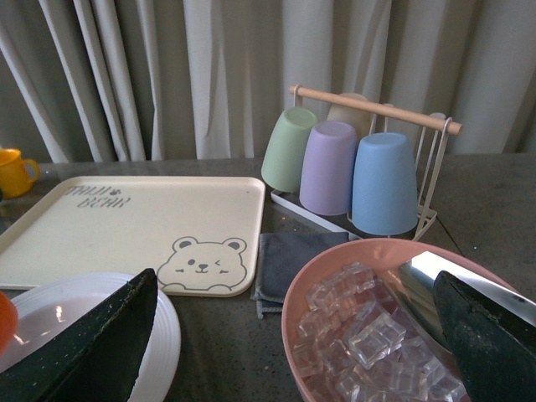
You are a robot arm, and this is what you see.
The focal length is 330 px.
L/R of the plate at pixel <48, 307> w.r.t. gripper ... Left
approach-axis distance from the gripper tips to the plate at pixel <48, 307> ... 173 millimetres
